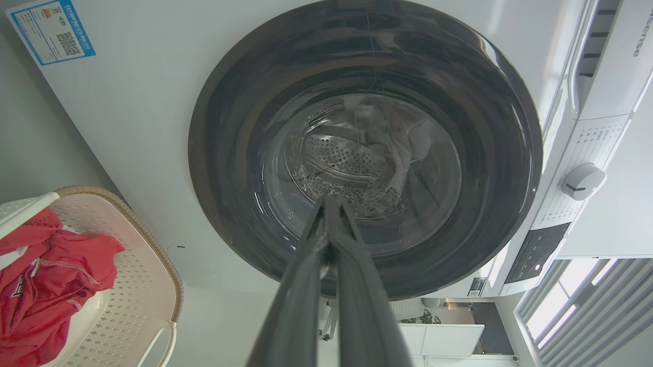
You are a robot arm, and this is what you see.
(1) Which object, the spot at pixel (455,24) or the spot at pixel (89,304), has more distance to the camera?
Solution: The spot at pixel (89,304)
(2) What's the distance to the spot at pixel (84,85) from the camera position? Roughly is fine.
Solution: 13 inches
(3) How much deeper does the spot at pixel (141,292) sit in the image than the spot at pixel (104,77)? Roughly is fine.
Solution: 4 inches
(4) How much distance lies between the spot at pixel (141,292) and the spot at pixel (84,85), point to point? Roughly is fine.
Solution: 14 inches
(5) Compute the depth of the spot at pixel (214,354) in camera coordinates. Roughly is fine.
Solution: 32 inches
(6) Need depth of the spot at pixel (304,101) from the camera. Roughly is fine.
Solution: 13 inches
(7) Give me the direct distance from the spot at pixel (214,354) to the spot at pixel (455,24). Roughly is fine.
Solution: 41 inches
